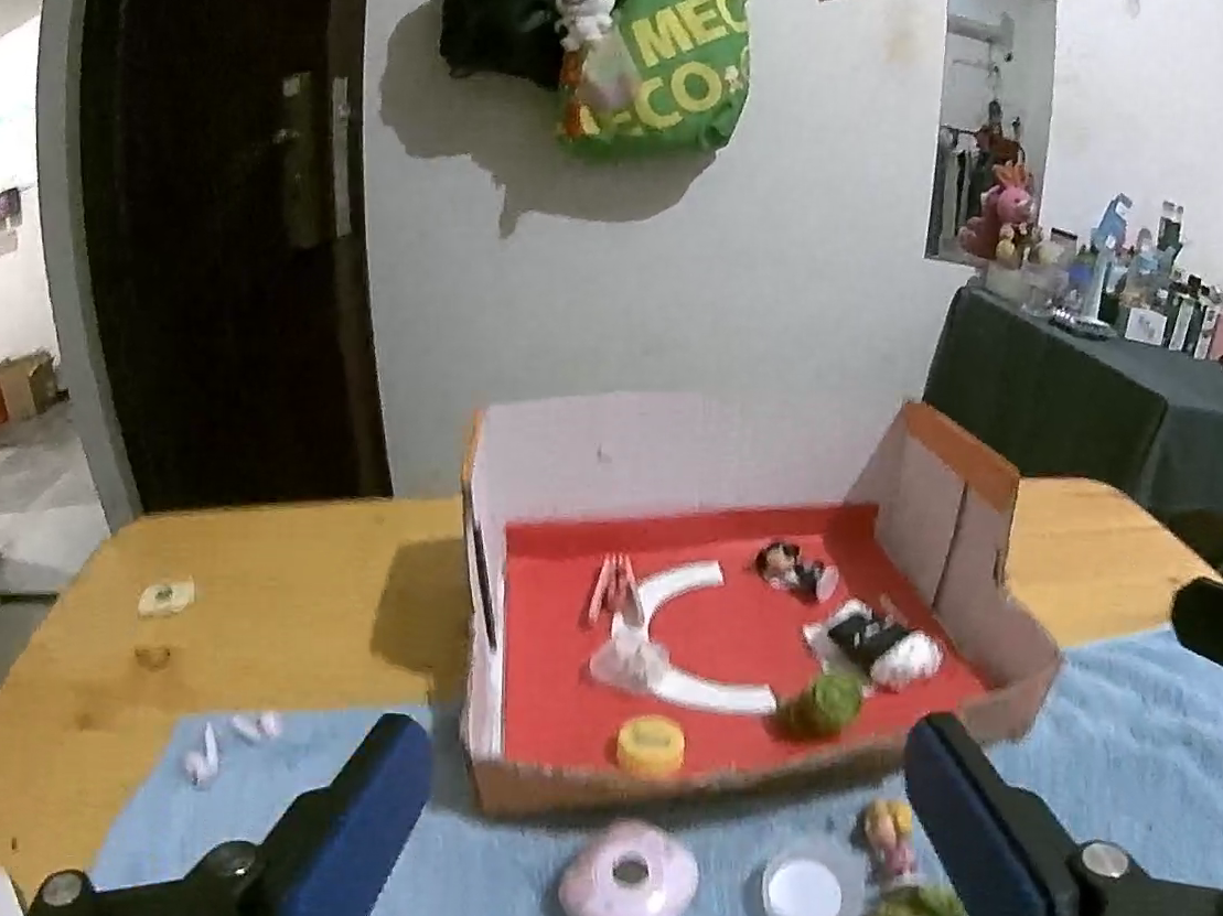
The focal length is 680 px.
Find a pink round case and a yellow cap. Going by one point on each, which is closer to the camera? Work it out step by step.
Pink round case: at (628, 884), depth ≈ 22.3 cm
Yellow cap: at (650, 746), depth ≈ 28.1 cm
Compare the depths: 22.3 < 28.1
Closer: pink round case
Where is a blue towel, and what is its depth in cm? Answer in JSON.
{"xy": [1162, 766], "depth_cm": 28.1}
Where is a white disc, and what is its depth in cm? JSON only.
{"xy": [804, 893], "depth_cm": 24.1}
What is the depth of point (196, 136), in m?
0.697
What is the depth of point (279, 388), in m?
0.919
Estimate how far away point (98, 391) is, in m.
1.110
